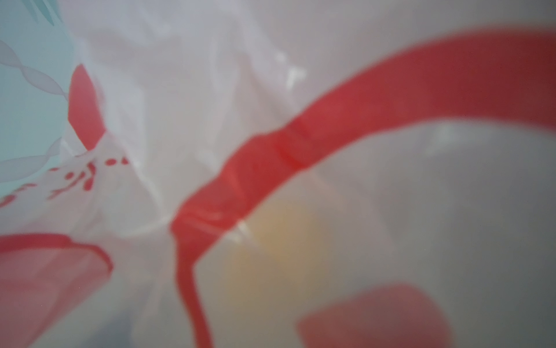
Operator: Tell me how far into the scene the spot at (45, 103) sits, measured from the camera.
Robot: Roughly 35.5 centimetres from the viewpoint.
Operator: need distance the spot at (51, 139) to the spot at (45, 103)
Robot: About 6.2 centimetres.
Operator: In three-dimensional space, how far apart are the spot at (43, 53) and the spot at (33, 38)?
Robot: I'd say 2.1 centimetres.
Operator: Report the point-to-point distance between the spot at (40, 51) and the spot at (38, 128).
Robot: Approximately 12.6 centimetres.
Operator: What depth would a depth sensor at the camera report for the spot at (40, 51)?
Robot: The depth is 33.7 centimetres.
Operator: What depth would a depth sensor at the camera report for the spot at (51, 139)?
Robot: Maybe 37.3 centimetres.
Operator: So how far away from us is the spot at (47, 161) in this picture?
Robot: Roughly 37.6 centimetres.
